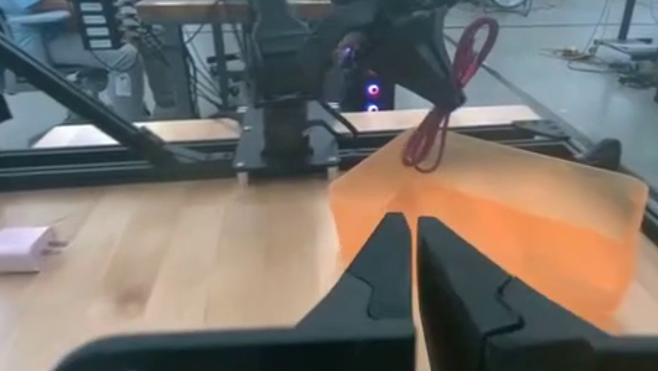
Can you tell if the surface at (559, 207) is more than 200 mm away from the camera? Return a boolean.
True

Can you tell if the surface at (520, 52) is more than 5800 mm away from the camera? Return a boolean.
False

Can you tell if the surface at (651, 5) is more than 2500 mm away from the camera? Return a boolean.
True

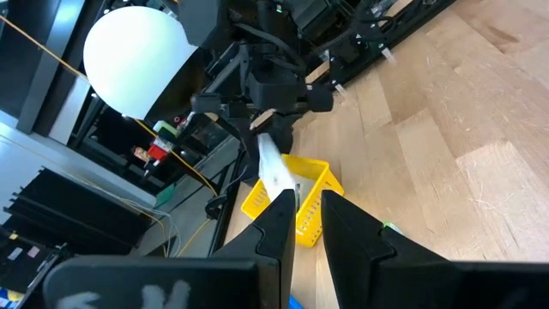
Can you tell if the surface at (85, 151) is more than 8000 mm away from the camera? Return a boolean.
False

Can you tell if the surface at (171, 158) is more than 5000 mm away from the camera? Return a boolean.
False

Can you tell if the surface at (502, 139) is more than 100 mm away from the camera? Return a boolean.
True

